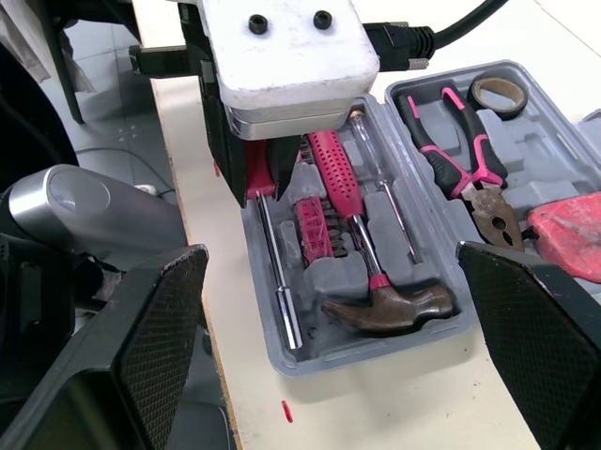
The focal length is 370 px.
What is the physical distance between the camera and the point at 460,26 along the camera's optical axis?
14.1cm

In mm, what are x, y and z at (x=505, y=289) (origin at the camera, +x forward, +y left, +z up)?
(79, -44, -13)

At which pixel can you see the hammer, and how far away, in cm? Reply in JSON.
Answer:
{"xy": [354, 231], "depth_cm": 24.1}

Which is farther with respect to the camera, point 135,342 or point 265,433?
point 265,433

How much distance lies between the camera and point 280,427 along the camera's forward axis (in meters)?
0.201

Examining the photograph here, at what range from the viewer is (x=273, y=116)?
0.107m

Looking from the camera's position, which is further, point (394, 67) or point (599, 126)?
point (599, 126)

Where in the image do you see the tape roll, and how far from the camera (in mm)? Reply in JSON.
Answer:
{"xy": [497, 94], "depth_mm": 296}

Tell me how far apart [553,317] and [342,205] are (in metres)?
0.187

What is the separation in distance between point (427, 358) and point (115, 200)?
1.088 ft

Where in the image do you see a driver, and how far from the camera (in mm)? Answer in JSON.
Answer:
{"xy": [278, 281], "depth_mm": 229}

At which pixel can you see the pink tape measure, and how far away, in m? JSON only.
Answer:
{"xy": [573, 234], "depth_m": 0.222}

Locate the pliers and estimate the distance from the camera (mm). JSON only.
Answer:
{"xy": [493, 214], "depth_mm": 237}

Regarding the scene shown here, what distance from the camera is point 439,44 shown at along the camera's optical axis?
13.9 centimetres

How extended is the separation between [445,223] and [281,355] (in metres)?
0.131

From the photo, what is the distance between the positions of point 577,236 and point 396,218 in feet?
0.355

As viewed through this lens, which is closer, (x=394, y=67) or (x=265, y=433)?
(x=394, y=67)

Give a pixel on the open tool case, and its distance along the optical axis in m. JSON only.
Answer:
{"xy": [541, 141], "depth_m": 0.270}

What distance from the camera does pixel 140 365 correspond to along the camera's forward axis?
62 mm

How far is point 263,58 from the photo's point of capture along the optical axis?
0.324 feet

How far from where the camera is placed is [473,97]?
0.292 m

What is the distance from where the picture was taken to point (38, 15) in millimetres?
1070

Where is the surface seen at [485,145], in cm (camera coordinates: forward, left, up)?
(26.3, -13.4, 5.8)
